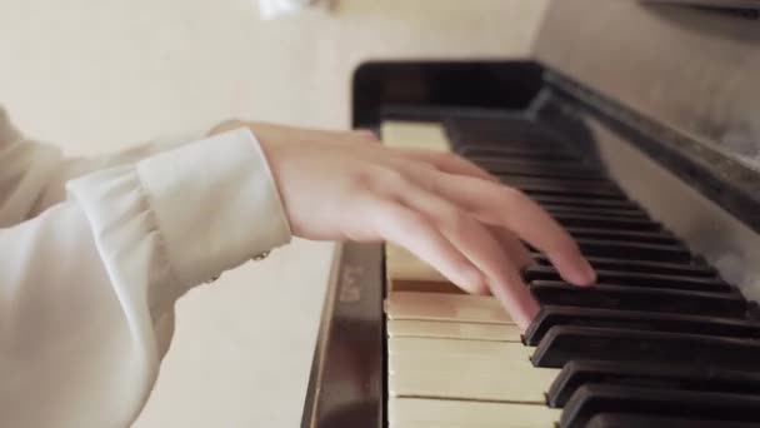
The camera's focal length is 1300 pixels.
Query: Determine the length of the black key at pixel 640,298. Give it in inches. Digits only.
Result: 3.2
